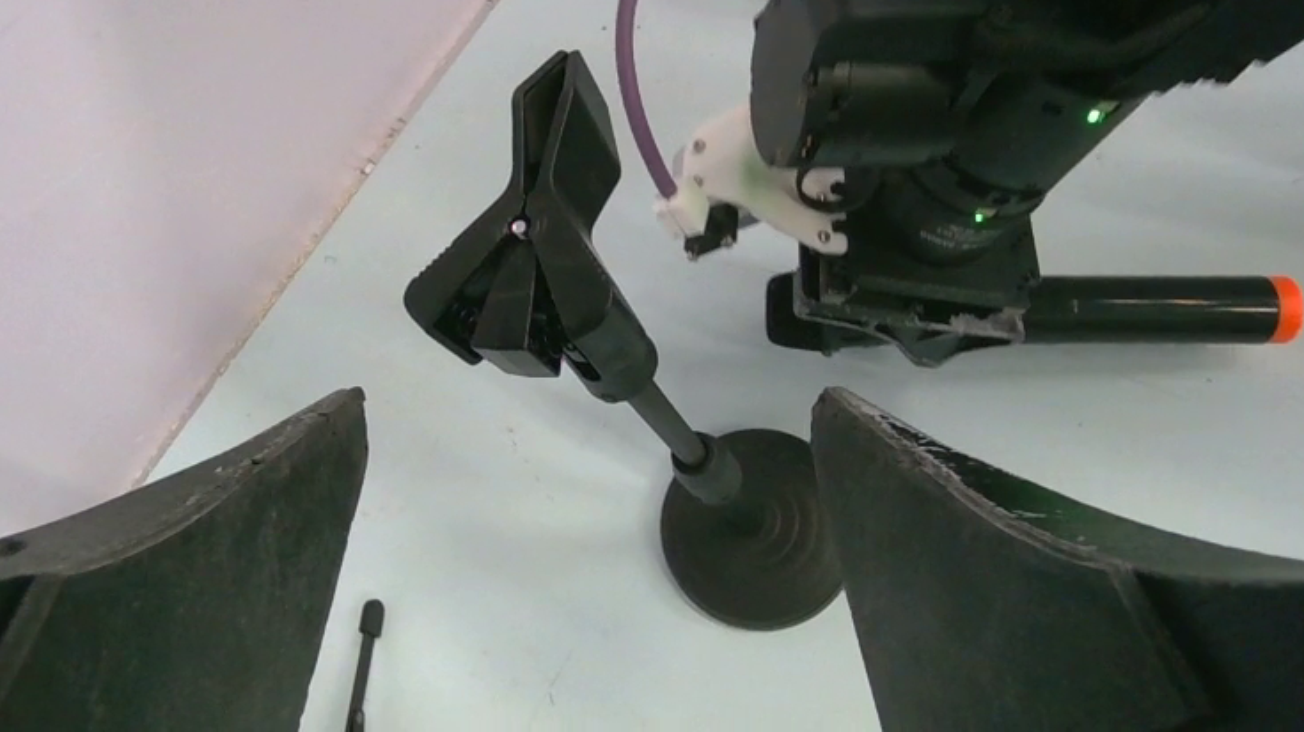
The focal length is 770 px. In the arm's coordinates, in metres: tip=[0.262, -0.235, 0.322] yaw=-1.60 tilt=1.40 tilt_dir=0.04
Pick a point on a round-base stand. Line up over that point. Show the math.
Round-base stand: pixel (751, 555)
Spot straight below the gripper: (810, 609)
Error right in the picture ≈ -0.027 m
Error up in the picture ≈ 0.028 m
Picture right, in the arm's axes = (cos(yaw), sin(yaw)) = (cos(-1.60), sin(-1.60)) = (-0.029, -1.000)
Picture up, in the arm's axes = (-sin(yaw), cos(yaw)) = (1.000, -0.029)
Move = error right * picture right + error up * picture up = -0.027 * (-0.029, -1.000) + 0.028 * (1.000, -0.029) = (0.029, 0.026) m
Target = tip + move = (0.262, -0.235) + (0.029, 0.026) = (0.291, -0.209) m
Distance to move = sqrt(0.029^2 + 0.026^2) = 0.039 m
Lined up to begin with (within 0.02 m)? 0.039 >= 0.02, so no
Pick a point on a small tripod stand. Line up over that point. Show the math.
Small tripod stand: pixel (517, 302)
Spot straight below the gripper: (810, 609)
Error right in the picture ≈ -0.017 m
Error up in the picture ≈ 0.027 m
Picture right, in the arm's axes = (cos(yaw), sin(yaw)) = (cos(-1.60), sin(-1.60)) = (-0.029, -1.000)
Picture up, in the arm's axes = (-sin(yaw), cos(yaw)) = (1.000, -0.029)
Move = error right * picture right + error up * picture up = -0.017 * (-0.029, -1.000) + 0.027 * (1.000, -0.029) = (0.027, 0.016) m
Target = tip + move = (0.262, -0.235) + (0.027, 0.016) = (0.289, -0.219) m
Distance to move = sqrt(0.027^2 + 0.016^2) = 0.031 m
Lined up to begin with (within 0.02 m)? 0.031 >= 0.02, so no
